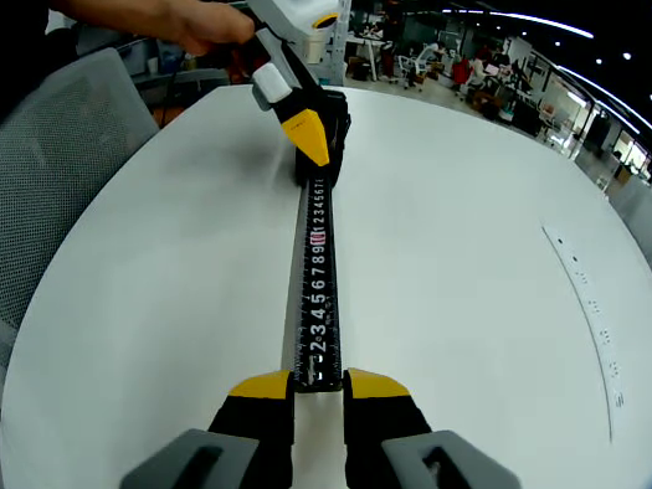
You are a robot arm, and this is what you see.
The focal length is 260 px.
The distance separating the spot at pixel (x=411, y=85) and the blade @ (x=319, y=300) is roughly 4.532 m.
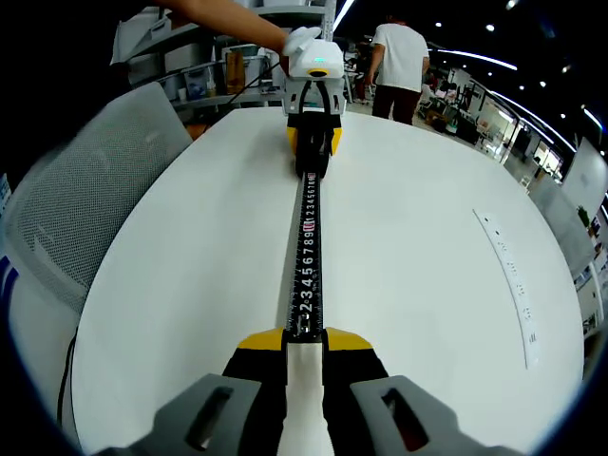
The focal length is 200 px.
The distance separating the spot at pixel (x=233, y=209) and the spot at pixel (x=324, y=249) is roughly 0.121 m.
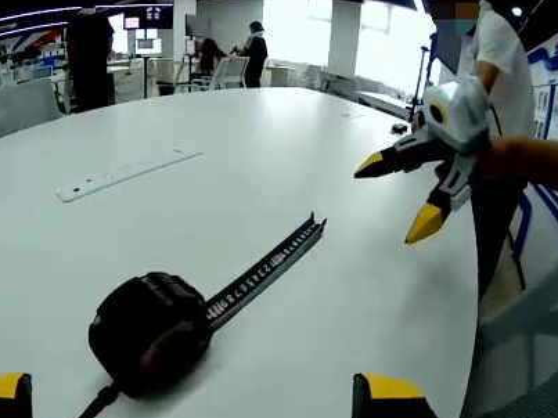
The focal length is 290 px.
The distance separating the blade @ (x=266, y=270) and the tape @ (x=151, y=330) is roughly 0.172 m.
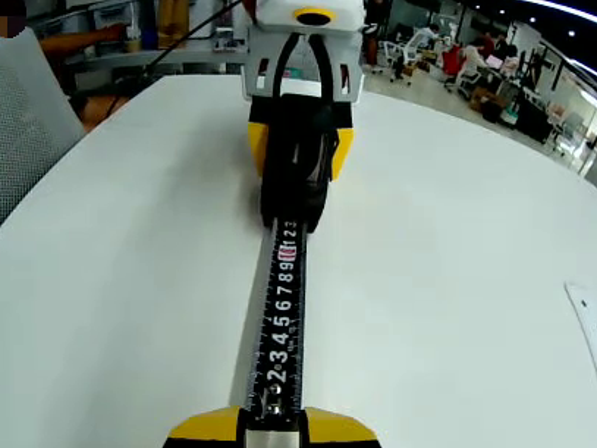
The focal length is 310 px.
The distance separating the blade @ (x=282, y=328) and the spot at pixel (x=66, y=322) is roughly 0.136 m.
